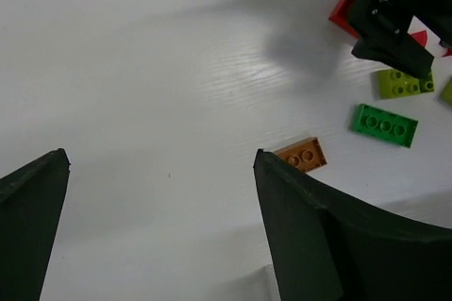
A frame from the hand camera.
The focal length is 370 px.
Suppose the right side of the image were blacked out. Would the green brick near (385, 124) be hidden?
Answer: Yes
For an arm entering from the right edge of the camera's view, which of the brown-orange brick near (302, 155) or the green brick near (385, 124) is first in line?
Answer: The green brick
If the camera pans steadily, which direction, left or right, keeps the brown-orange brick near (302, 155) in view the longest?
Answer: Right
